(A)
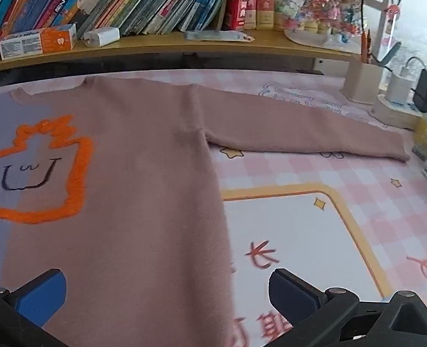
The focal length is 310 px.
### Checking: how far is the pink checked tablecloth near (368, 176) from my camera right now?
around 339 mm

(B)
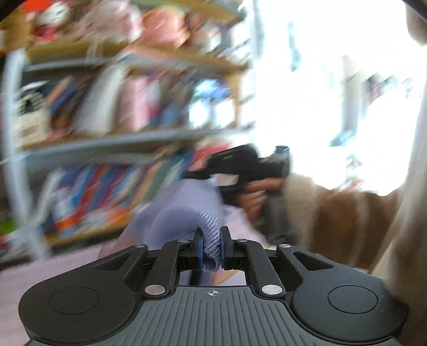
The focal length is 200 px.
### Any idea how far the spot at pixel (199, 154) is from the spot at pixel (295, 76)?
around 1594 mm

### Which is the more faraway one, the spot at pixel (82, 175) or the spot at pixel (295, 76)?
the spot at pixel (295, 76)

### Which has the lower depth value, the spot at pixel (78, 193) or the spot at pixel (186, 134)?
the spot at pixel (78, 193)

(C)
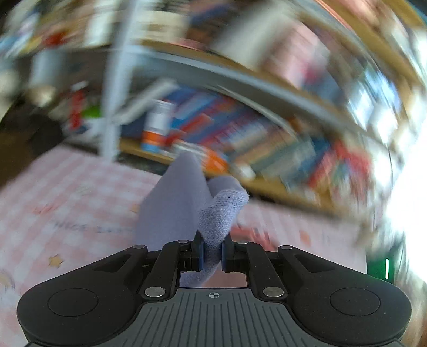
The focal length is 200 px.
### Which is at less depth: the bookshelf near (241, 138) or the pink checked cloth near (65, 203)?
the pink checked cloth

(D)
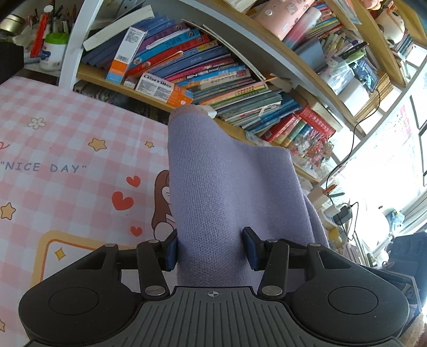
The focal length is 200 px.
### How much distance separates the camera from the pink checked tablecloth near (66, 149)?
around 258 mm

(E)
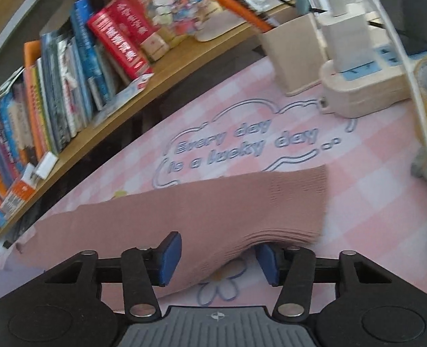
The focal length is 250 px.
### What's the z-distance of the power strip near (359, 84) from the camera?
around 151 mm

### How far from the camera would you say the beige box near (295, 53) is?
around 194 mm

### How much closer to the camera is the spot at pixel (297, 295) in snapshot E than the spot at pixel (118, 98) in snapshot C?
378 mm

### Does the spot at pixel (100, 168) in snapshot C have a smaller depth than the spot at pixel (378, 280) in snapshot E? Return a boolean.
false

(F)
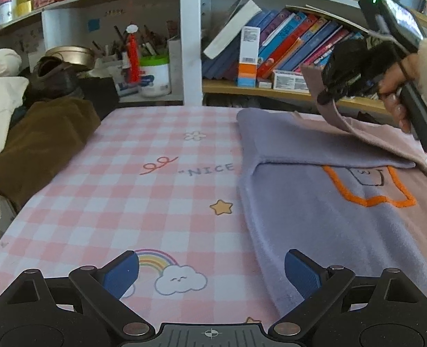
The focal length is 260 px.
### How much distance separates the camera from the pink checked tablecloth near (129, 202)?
around 292 mm

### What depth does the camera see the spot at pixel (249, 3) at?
around 458 mm

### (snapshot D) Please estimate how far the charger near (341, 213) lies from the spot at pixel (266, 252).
around 641 mm

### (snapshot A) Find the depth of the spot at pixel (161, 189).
around 281 mm

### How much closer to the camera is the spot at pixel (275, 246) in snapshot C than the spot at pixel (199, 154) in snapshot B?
433 mm

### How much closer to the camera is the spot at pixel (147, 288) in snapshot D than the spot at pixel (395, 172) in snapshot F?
287 mm

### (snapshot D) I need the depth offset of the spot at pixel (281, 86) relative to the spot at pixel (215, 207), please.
around 428 mm

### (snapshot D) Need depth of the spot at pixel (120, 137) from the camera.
around 350 mm

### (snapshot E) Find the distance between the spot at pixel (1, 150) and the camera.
around 401 mm

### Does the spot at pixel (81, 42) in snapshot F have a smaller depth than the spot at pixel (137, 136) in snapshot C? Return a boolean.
false

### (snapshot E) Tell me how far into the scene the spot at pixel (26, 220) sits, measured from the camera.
around 552 mm

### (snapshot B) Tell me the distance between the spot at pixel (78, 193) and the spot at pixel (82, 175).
around 61 mm

